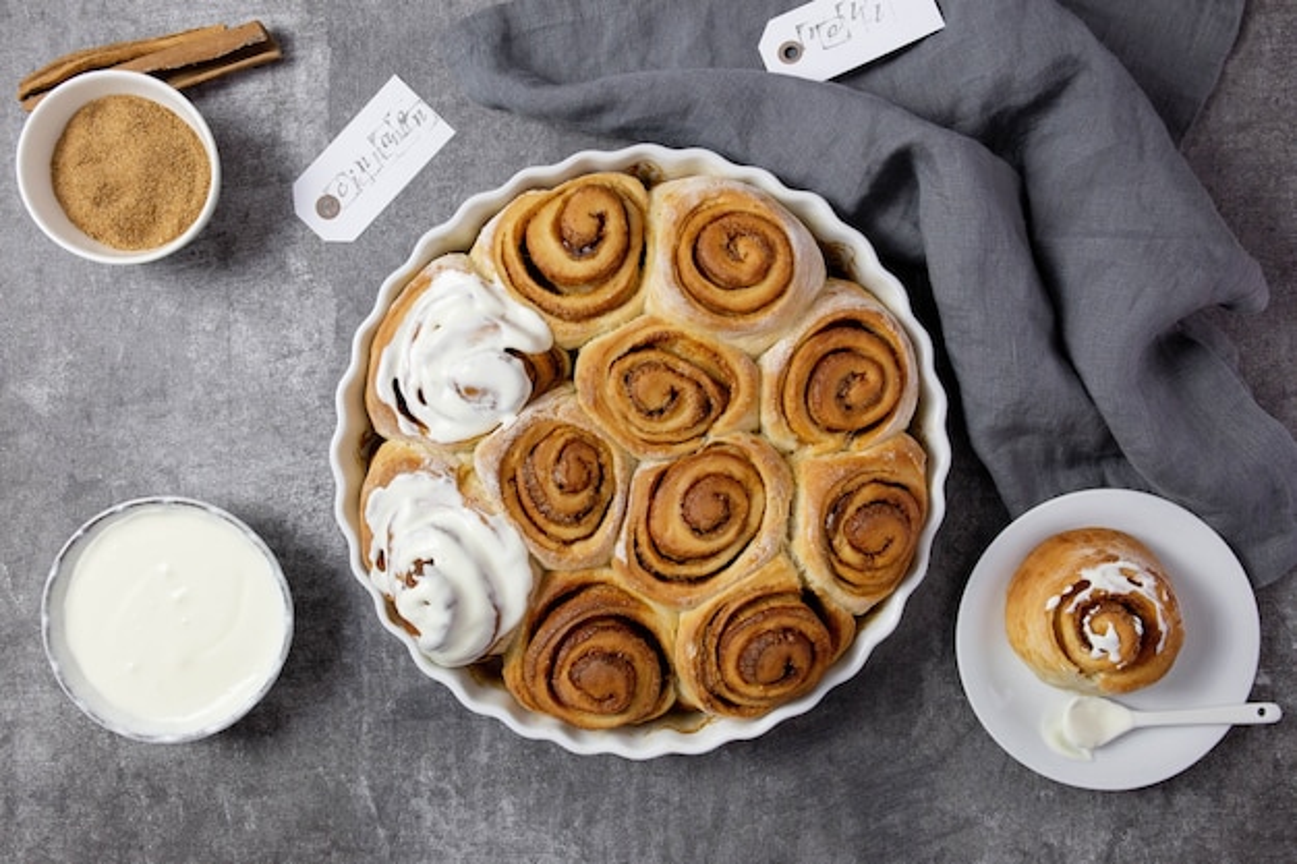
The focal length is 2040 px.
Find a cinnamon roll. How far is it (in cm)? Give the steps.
Pixel: (440, 556)
Endpoints: (384, 444), (492, 653)
Apparent span = √((492 - 384)² + (653 - 444)²) = 235 px
True span ≈ 10.3 cm
Distance = focal length · true span / apparent span = 2040 · 10.3 / 235 = 89.4 cm
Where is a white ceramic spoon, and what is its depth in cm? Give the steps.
Pixel: (1123, 720)
Endpoints: (1061, 724), (1281, 711)
Apparent span = √((1281 - 1061)² + (724 - 711)²) = 220 px
True span ≈ 10.3 cm
Distance = focal length · true span / apparent span = 2040 · 10.3 / 220 = 95.5 cm
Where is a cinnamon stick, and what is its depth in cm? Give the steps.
Pixel: (164, 59)
Endpoints: (23, 79), (276, 42)
Apparent span = √((276 - 23)² + (79 - 42)²) = 256 px
True span ≈ 12.8 cm
Distance = focal length · true span / apparent span = 2040 · 12.8 / 256 = 102.0 cm
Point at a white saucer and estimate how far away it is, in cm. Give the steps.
Pixel: (1182, 686)
Endpoints: (968, 699), (1250, 587)
Apparent span = √((1250 - 968)² + (699 - 587)²) = 303 px
True span ≈ 14.3 cm
Distance = focal length · true span / apparent span = 2040 · 14.3 / 303 = 96.3 cm
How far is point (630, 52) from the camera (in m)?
1.000
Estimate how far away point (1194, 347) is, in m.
0.973
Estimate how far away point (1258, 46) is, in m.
1.002
